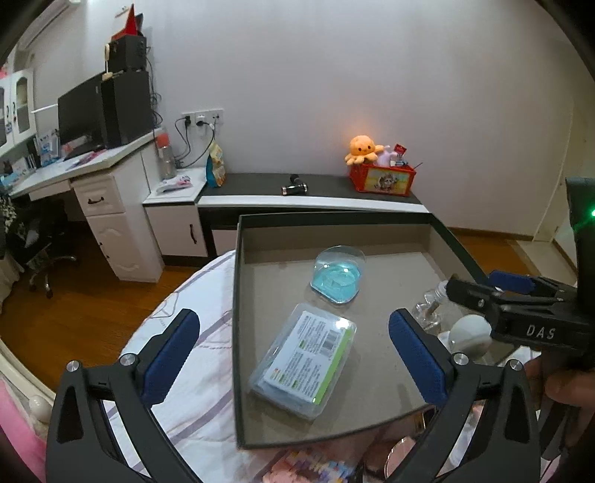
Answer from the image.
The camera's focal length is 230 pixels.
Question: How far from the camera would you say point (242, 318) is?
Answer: Roughly 0.212 m.

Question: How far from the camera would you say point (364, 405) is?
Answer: Roughly 0.152 m.

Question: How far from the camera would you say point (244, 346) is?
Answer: Roughly 0.192 m.

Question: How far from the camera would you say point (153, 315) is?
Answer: Roughly 0.213 m.

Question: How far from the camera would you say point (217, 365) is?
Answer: Roughly 0.181 m.

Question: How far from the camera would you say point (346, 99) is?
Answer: Roughly 1.033 m.

